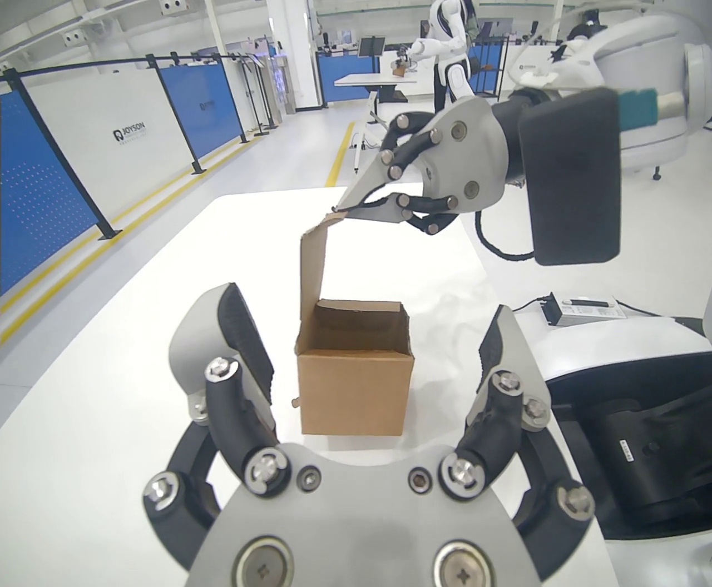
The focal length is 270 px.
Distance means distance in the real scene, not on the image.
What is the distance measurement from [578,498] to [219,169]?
390.6 centimetres

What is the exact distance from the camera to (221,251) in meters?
0.50

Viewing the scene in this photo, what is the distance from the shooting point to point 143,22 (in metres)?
3.59

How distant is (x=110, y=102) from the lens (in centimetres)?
197.8

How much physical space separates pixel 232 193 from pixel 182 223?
24.29 inches

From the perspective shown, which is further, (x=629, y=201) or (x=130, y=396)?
(x=629, y=201)

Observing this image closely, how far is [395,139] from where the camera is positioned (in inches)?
7.00

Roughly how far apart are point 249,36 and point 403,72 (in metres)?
4.15

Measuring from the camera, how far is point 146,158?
2369 mm

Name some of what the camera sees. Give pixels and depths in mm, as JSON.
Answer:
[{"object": "carton", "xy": [356, 388], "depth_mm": 181}]

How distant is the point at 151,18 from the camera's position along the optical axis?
360.7 cm

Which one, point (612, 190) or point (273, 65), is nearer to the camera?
point (612, 190)

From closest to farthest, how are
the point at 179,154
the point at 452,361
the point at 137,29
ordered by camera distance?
the point at 452,361 → the point at 179,154 → the point at 137,29

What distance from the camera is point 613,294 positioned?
118.0cm

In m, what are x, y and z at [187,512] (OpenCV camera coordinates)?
(-0.042, 0.053, 0.060)

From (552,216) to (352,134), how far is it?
4.41m

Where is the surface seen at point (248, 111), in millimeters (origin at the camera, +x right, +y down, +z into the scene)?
(-1835, -2939, 4138)

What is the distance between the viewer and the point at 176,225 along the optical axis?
2.13 m
